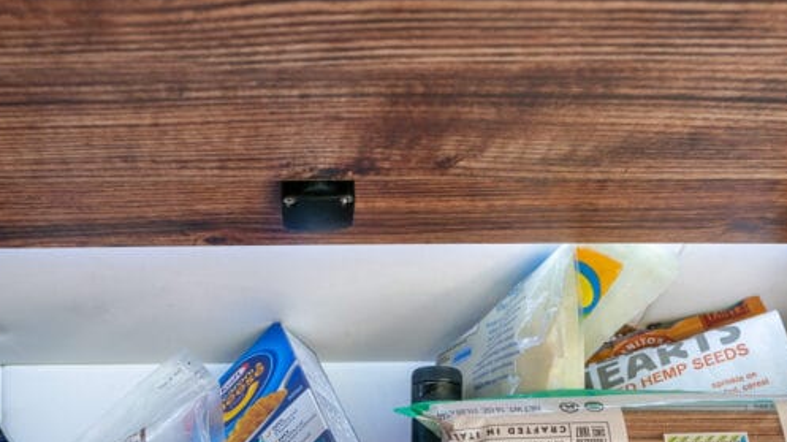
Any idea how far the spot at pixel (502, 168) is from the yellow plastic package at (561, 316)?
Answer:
about 6.4 inches
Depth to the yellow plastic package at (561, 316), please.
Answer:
about 34.5 inches
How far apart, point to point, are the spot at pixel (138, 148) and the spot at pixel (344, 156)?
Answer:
about 3.6 inches
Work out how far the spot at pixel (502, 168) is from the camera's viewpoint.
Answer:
about 28.8 inches
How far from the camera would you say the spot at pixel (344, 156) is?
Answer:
about 28.3 inches
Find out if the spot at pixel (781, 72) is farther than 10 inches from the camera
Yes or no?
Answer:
yes
